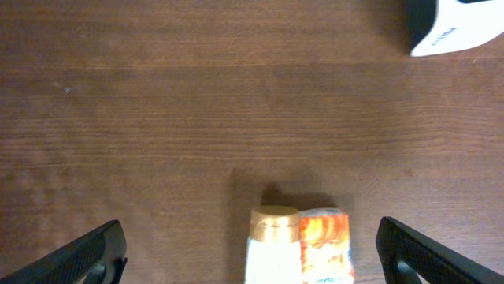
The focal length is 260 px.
Q1. Relative to my gripper, is the small orange box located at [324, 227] on the left or the right?
A1. right

Q2. Along the approach direction, how far must the gripper still advance to reach the small orange box? (in mm) Just the number.
A2. 117

